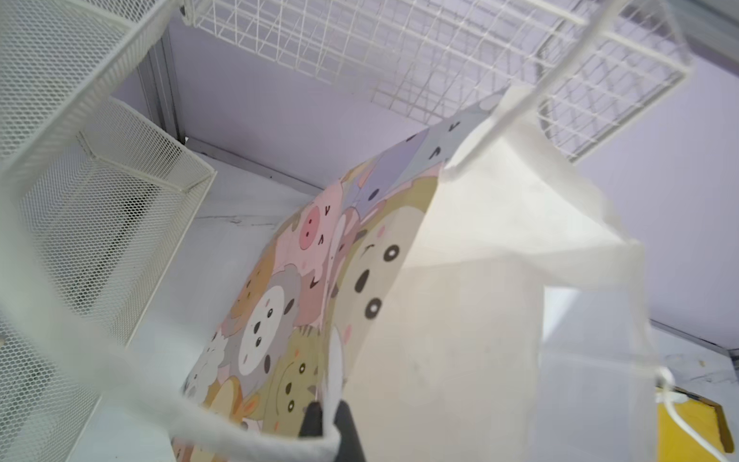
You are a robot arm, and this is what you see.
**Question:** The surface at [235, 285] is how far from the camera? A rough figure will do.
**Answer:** 43cm.

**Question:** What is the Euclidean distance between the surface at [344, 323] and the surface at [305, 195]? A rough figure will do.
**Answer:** They're about 45cm apart.

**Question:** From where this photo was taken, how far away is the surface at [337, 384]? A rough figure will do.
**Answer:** Its depth is about 8cm.

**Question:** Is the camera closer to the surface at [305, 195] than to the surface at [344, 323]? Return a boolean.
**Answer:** false

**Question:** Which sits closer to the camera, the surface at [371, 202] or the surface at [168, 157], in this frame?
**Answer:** The surface at [371, 202] is in front.

